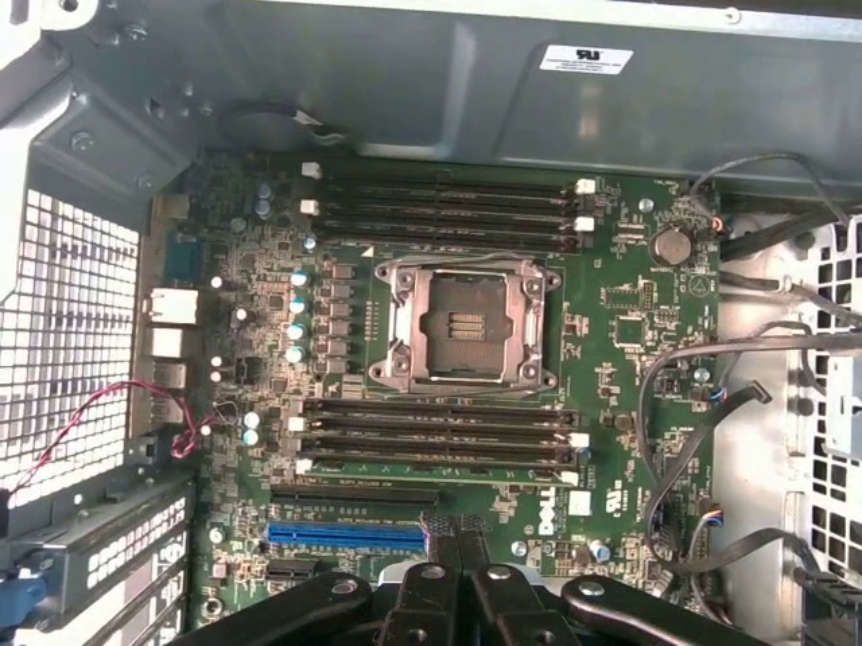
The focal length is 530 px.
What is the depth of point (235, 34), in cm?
17.9
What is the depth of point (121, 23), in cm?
16.6
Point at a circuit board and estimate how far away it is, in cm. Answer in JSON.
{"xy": [433, 335], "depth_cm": 29.2}
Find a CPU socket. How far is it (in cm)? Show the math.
Position in the image: (465, 315)
Endpoints: (390, 322), (542, 328)
Size in the image = √((542 - 390)² + (328 - 322)²) = 152 px
Actual size ≈ 8.3 cm
Depth = focal length · actual size / size in the image = 530 · 8.3 / 152 = 28.9 cm
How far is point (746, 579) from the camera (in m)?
0.305
